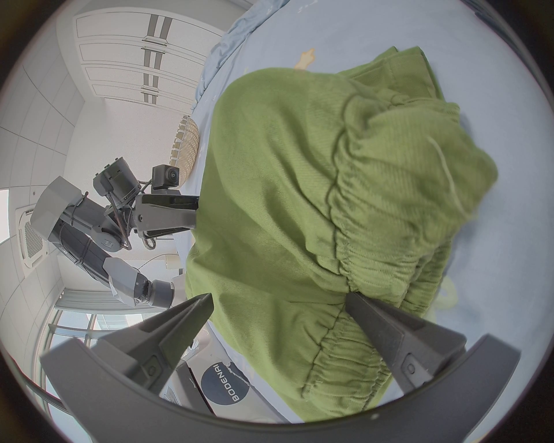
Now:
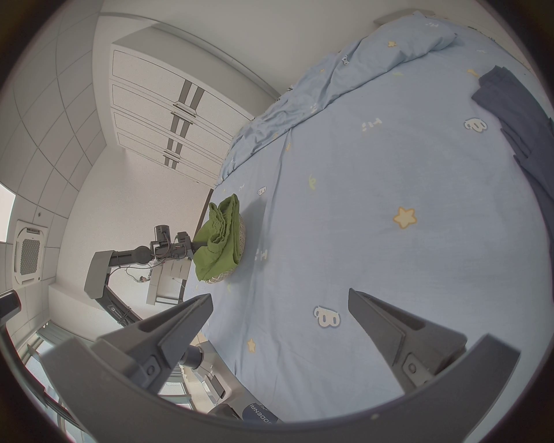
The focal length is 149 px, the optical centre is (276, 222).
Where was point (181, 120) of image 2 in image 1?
[153, 53]
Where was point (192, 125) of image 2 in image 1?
[164, 54]
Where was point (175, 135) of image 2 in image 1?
[149, 69]
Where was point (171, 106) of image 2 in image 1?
[140, 42]
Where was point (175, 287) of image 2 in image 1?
hidden
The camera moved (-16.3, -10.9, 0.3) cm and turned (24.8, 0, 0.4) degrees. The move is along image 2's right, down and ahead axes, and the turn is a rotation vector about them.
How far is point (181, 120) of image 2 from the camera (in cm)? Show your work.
Same point in image 1: (153, 53)
Lens distortion: too large to triangulate
Estimated depth ≈ 112.3 cm
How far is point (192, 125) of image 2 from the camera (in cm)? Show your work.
Same point in image 1: (164, 54)
Lens distortion: too large to triangulate
Estimated depth ≈ 118.2 cm
